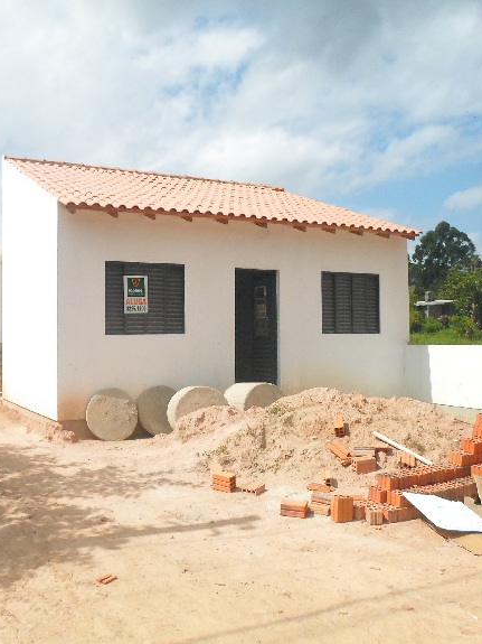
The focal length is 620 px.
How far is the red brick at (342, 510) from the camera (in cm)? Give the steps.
Endpoints: (341, 494), (341, 523)
True size ≈ 22.5 cm
Apparent size = 523 − 494 = 29 px
Depth = focal length × true size ÷ apparent size = 620 × 22.5 ÷ 29 = 481.0 cm
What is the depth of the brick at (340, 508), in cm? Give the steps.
Endpoints: (341, 494), (341, 523)
True size ≈ 22.5 cm
Apparent size = 523 − 494 = 29 px
Depth = focal length × true size ÷ apparent size = 620 × 22.5 ÷ 29 = 481.0 cm
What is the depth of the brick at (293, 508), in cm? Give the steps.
Endpoints: (279, 507), (309, 509)
True size ≈ 23.4 cm
Apparent size = √((309 − 279)² + (509 − 507)²) = 30 px
Depth = focal length × true size ÷ apparent size = 620 × 23.4 ÷ 30 = 483.6 cm
